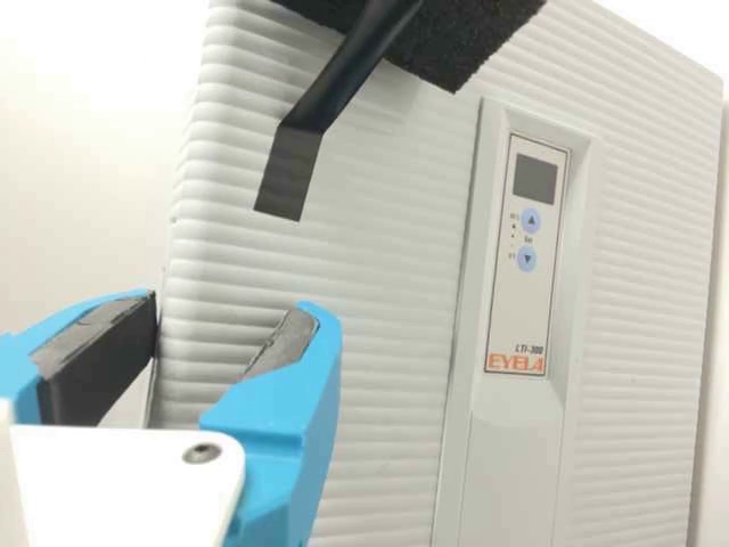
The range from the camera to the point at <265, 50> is 0.176 m.
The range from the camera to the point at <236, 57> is 0.172 m.
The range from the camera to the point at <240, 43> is 0.173 m.
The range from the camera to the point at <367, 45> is 0.161 m.
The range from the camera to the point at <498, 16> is 0.168 m.
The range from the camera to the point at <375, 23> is 0.156 m.
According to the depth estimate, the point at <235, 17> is 0.172 m from the camera.
